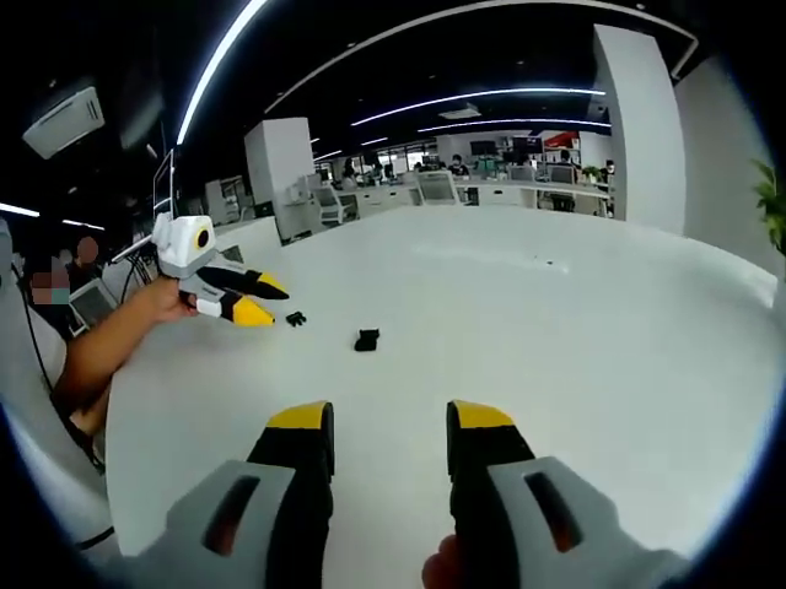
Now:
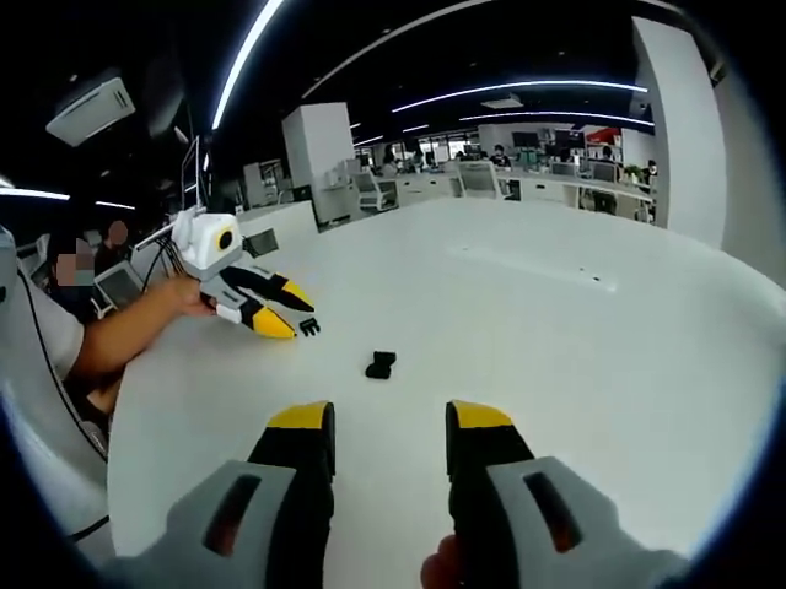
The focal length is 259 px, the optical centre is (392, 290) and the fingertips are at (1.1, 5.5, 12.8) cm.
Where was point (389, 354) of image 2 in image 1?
[374, 330]
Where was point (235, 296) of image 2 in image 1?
[214, 290]
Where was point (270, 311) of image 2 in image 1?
[249, 300]
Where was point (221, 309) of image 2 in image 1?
[202, 304]
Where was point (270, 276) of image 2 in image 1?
[245, 272]
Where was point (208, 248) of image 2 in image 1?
[187, 246]
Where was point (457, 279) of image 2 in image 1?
[427, 271]
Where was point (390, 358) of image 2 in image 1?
[375, 333]
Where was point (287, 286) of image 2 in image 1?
[263, 278]
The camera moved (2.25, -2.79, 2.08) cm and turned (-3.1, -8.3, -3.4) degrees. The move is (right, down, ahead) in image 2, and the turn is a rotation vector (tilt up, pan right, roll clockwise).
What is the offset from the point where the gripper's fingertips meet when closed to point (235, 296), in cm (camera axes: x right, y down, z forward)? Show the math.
Match in image 1: (214, 290)
Lens distortion: too large to triangulate
Depth by eye: about 26.5 cm
Right of the camera: about -18.6 cm
Down from the camera: about 0.7 cm
Offset = (right, down, depth) - fingertips = (-18.6, 0.7, 26.5) - (1.1, 5.5, 12.8) = (-19.7, -4.8, 13.7) cm
Is that point where the fingertips would close? no
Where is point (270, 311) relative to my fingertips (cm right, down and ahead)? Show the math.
Match in image 1: (249, 300)
Lens distortion: too large to triangulate
Depth by eye: about 26.9 cm
Right of the camera: about -13.8 cm
Down from the camera: about 2.3 cm
Offset = (right, down, depth) - fingertips = (-13.8, 2.3, 26.9) - (1.1, 5.5, 12.8) = (-14.9, -3.2, 14.1) cm
Is that point where the fingertips would close? no
